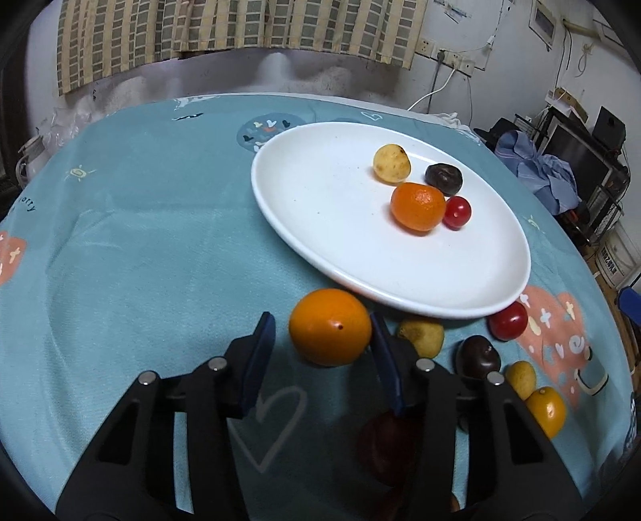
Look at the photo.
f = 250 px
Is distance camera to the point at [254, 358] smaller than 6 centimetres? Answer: no
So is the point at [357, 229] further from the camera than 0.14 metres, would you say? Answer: yes
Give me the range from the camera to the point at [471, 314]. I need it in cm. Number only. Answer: 10.8
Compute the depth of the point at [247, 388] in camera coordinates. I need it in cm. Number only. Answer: 7.1
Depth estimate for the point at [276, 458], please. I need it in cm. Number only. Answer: 8.1
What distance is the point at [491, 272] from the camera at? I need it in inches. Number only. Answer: 6.6
